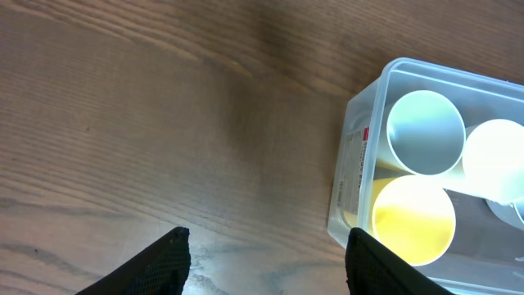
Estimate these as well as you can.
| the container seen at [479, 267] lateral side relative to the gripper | Right. |
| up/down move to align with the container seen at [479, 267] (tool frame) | Down by 201 millimeters. |
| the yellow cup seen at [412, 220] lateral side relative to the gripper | Right. |
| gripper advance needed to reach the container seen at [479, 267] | 155 millimeters. |
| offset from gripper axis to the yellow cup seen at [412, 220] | Right by 138 millimeters; down by 95 millimeters. |
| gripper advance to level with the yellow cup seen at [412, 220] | 119 millimeters. |
